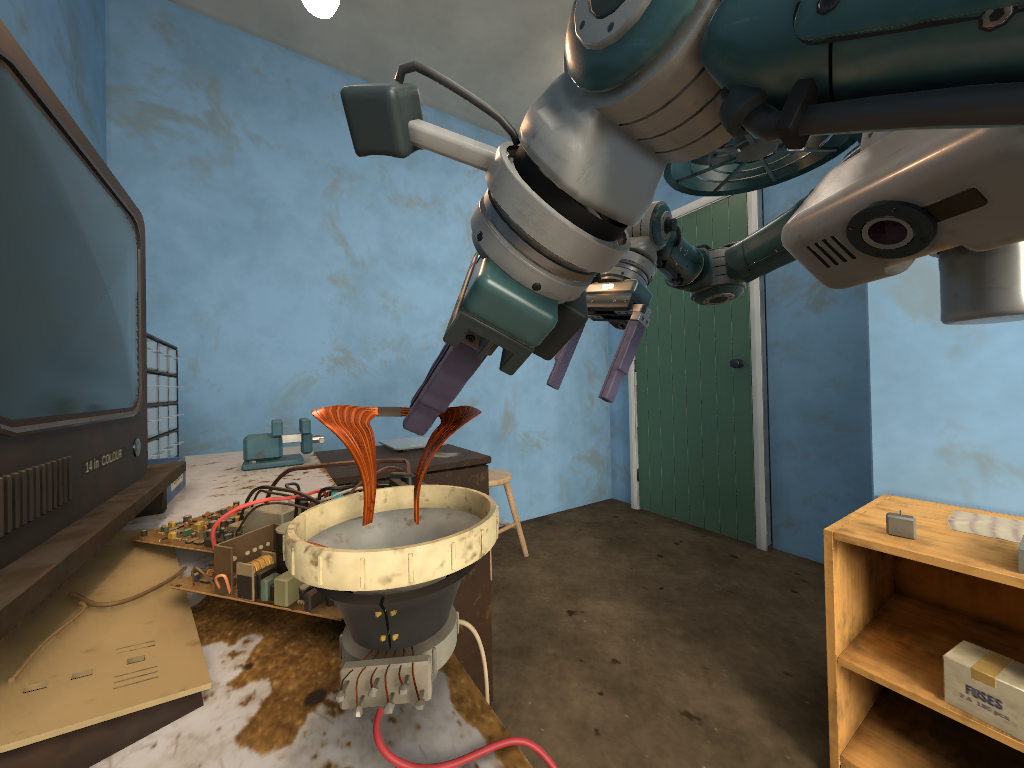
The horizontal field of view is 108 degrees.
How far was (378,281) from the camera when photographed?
2.05 m

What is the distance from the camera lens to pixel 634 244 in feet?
1.51

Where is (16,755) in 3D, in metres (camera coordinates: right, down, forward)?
(-0.219, 0.164, 0.165)

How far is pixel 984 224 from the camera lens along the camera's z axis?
0.19 m

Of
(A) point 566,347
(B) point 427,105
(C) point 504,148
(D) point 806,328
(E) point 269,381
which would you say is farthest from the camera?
(B) point 427,105

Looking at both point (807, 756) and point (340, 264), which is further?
point (340, 264)

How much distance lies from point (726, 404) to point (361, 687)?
7.898 ft

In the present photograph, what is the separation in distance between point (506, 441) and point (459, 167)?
1.77m

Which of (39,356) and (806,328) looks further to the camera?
(806,328)

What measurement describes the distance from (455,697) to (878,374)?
1473 millimetres

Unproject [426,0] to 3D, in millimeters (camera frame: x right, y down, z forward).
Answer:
(-372, -1667, 1617)

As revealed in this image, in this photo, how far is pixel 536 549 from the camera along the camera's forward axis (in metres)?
2.09

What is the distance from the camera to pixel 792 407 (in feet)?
6.42

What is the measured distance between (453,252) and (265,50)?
1.25 meters

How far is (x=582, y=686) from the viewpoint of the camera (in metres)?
1.13

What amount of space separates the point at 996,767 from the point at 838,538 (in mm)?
581

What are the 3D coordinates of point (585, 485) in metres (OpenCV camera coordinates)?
(0.564, 0.778, 2.854)

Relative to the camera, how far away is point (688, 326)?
238.0 cm

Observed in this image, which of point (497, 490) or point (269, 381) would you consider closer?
point (269, 381)

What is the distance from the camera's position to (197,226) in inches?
64.32

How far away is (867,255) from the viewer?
0.793ft

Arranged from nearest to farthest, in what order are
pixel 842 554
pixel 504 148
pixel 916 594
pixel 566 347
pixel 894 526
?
pixel 504 148, pixel 566 347, pixel 894 526, pixel 842 554, pixel 916 594

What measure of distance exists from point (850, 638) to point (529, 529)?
1678 millimetres
